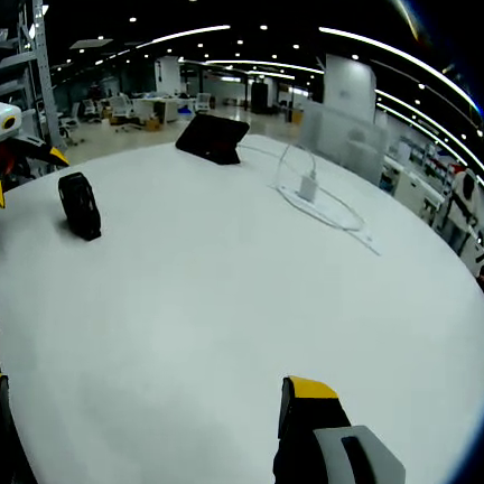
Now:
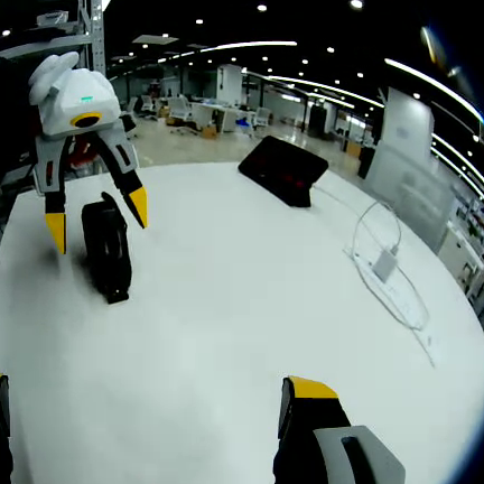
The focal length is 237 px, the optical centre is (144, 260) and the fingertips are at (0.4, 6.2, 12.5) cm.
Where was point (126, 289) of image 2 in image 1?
[98, 229]
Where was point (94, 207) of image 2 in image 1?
[67, 178]
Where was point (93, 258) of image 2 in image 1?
[70, 214]
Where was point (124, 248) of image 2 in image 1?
[93, 201]
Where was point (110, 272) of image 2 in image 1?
[85, 221]
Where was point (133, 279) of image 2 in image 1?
[103, 222]
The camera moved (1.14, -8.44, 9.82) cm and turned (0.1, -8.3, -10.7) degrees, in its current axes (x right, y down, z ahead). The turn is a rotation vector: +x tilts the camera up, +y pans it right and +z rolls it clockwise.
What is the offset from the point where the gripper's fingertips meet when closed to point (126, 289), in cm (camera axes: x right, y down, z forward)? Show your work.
Same point in image 1: (98, 229)
Lens distortion: small
Corrected for the turn = (98, 229) rotated by (-0.1, 8.3, 10.7) degrees = (139, 225)
Shift in y = 225 - 289 = -64 px
Pixels from centre = 225 - 260 = -35 px
Depth = (focal length * move down - pixels from centre * move ahead) / shift = (237 * (-8.44) - (-35) * 9.82) / (-64) = (-2000.28 - (-343.7)) / (-64) = -1656.58 / (-64) = 25.9 cm
Right of the camera = (x - centre x) * depth / focal length = (126 - 144) * 25.9 / 237 = -2.0 cm
Down from the camera = (y - centre y) * depth / focal length = (289 - 260) * 25.9 / 237 = 3.2 cm
Offset = (right, down, depth) - fingertips = (-2.0, 3.2, 25.9) - (0.4, 6.2, 12.5) = (-2.4, -3.0, 13.4) cm
Between the fingers? no
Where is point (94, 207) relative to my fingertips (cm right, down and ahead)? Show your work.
Same point in image 1: (67, 178)
Lens distortion: too large to triangulate
Depth by eye ~ 26.0 cm
Right of the camera ~ -5.7 cm
Down from the camera ~ -6.0 cm
Offset = (right, down, depth) - fingertips = (-5.7, -6.0, 26.0) - (0.4, 6.2, 12.5) = (-6.1, -12.2, 13.5) cm
Between the fingers? no
